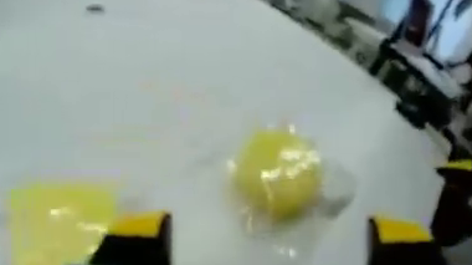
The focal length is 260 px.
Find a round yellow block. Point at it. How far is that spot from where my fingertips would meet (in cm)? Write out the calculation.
Where the fingertips would meet: at (265, 195), depth: about 12.4 cm
Round yellow block: at (277, 176), depth: about 19.9 cm
Ahead = object depth - fingertip depth = 19.9 - 12.4 = 7.5 cm
Right of the fingertips: about 0.8 cm
Down from the fingertips: about 1.3 cm
Straight-line distance = sqrt(ahead^2 + right^2 + down^2) = sqrt(7.5^2 + 0.8^2 + 1.3^2) = 7.7 cm
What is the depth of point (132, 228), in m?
0.082
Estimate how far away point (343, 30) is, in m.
4.285
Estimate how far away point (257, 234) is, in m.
0.188
